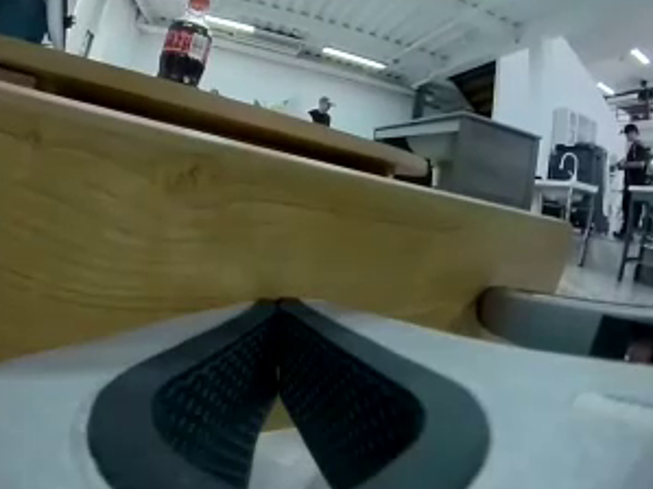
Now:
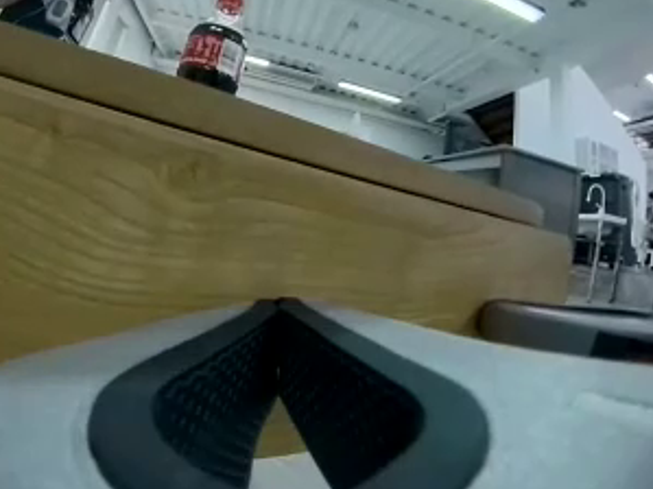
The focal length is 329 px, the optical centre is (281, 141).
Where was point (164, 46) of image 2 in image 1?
[149, 13]
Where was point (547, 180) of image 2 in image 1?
[503, 144]
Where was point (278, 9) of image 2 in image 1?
out of view
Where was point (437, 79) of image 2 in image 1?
[421, 46]
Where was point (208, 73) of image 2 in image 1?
[183, 58]
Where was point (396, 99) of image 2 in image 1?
[380, 65]
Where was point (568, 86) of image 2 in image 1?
[549, 57]
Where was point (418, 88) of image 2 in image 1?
[402, 54]
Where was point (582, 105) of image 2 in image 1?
[562, 76]
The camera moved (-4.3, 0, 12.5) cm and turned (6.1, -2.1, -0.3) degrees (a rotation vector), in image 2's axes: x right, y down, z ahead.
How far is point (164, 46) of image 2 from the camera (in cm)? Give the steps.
Match in image 1: (149, 13)
Lens distortion: too large to triangulate
Depth ≈ 535.1 cm
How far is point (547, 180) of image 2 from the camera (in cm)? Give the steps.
Match in image 1: (503, 144)
Lens distortion: too large to triangulate
Depth ≈ 103.6 cm
